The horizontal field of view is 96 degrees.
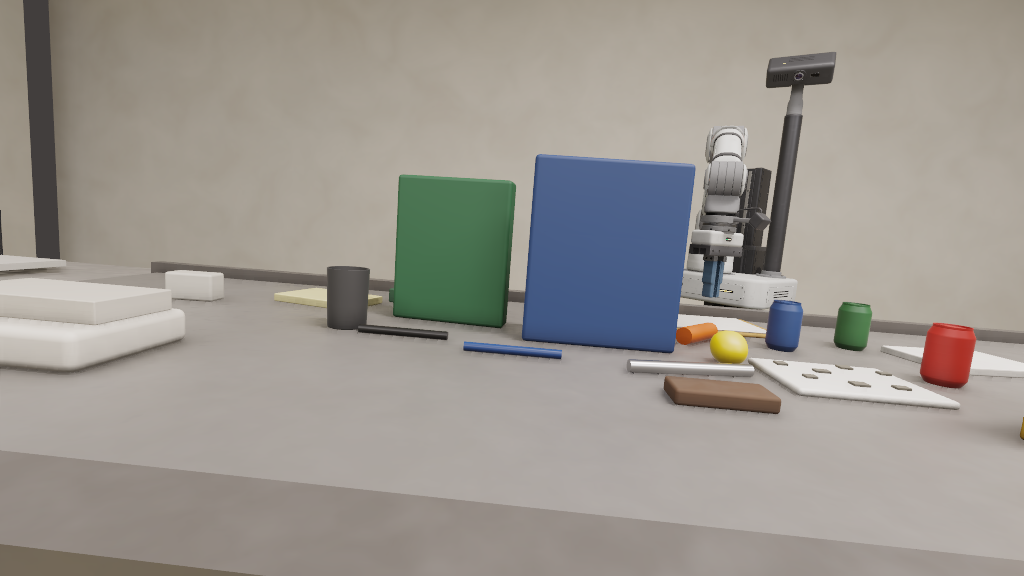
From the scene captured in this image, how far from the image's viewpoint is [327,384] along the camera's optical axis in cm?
56.9

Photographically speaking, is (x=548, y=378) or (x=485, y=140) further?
(x=485, y=140)

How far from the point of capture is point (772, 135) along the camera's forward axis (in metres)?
3.193

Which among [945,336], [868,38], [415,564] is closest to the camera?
[415,564]

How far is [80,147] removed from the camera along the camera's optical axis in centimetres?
352.8

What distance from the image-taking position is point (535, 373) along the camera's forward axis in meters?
0.675

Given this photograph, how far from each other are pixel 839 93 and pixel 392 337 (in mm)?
3617

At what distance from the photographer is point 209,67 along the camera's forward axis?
3393 mm

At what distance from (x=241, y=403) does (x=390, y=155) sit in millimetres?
3139

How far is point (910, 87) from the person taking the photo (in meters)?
3.101

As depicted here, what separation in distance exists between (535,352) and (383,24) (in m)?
3.325

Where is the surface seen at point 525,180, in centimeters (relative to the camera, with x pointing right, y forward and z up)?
(9.6, 333.9, 76.8)

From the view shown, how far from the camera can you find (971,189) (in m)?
3.150

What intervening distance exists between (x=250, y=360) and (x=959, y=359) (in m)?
1.080

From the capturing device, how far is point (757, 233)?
165.8 cm

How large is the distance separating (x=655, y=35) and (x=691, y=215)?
1.242m

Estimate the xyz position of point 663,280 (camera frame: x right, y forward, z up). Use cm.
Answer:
(27.0, 83.3, 1.3)

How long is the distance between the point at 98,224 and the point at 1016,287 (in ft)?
21.880

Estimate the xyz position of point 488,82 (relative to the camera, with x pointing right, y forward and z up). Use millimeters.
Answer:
(-165, 3276, 1441)

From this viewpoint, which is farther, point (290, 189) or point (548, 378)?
point (290, 189)

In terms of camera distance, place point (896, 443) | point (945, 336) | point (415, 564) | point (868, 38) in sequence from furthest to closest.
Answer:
point (868, 38) → point (945, 336) → point (896, 443) → point (415, 564)

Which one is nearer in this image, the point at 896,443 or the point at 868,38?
the point at 896,443

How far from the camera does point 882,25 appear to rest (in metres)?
3.068
